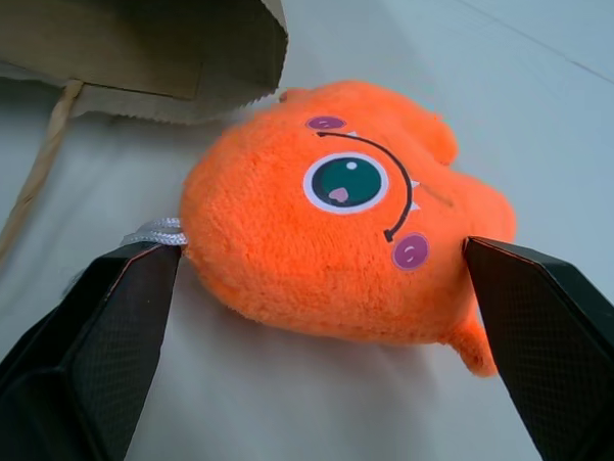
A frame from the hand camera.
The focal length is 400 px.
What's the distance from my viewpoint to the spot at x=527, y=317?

7.4 cm

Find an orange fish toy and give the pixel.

x=334, y=229

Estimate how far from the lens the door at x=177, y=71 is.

I can't find the door in this picture.

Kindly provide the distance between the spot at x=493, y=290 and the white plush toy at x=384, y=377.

This photo doesn't show any white plush toy.

